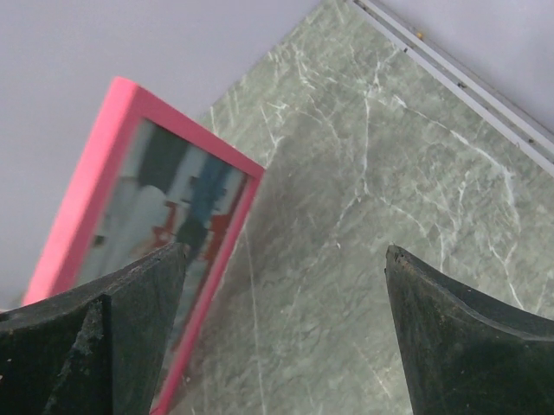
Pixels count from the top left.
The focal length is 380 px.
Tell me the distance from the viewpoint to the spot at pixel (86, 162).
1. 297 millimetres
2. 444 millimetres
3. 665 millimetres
1
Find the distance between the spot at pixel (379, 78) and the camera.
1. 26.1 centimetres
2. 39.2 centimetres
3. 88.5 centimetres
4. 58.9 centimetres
4
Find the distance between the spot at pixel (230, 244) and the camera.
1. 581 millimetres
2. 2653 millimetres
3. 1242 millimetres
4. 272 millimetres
1
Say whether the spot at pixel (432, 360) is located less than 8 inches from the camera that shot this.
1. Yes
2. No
1
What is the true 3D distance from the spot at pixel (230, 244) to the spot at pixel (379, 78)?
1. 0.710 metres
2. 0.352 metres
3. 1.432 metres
2
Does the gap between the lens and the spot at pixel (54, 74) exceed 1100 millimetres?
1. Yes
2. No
2
